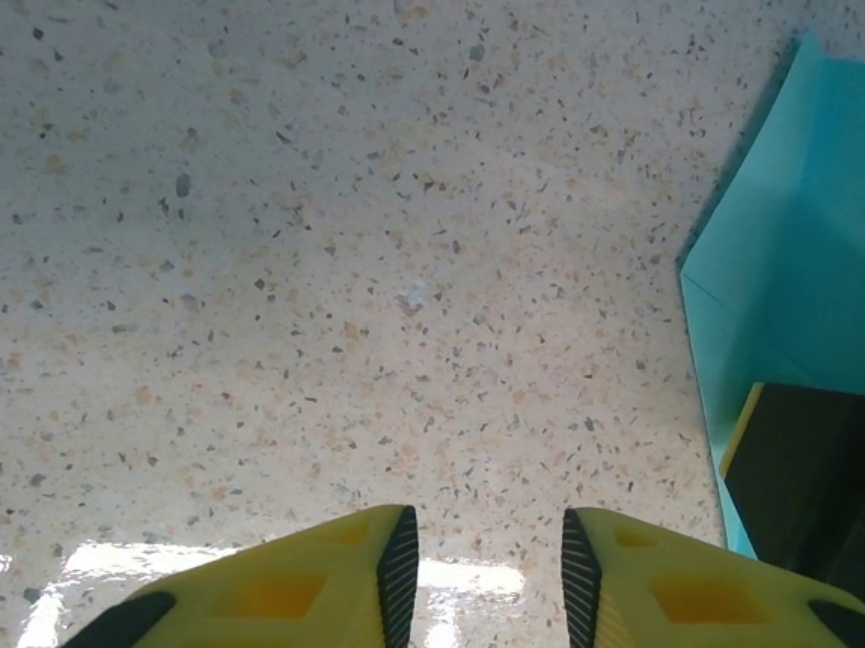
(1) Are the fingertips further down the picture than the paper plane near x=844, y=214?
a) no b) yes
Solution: b) yes
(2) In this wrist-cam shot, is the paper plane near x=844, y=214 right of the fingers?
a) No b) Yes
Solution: b) Yes
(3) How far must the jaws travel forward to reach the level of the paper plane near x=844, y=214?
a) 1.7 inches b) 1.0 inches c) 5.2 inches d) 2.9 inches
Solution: c) 5.2 inches
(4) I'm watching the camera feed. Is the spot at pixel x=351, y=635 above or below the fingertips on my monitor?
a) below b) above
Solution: a) below
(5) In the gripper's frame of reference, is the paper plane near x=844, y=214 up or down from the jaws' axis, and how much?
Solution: up by 0.5 inches
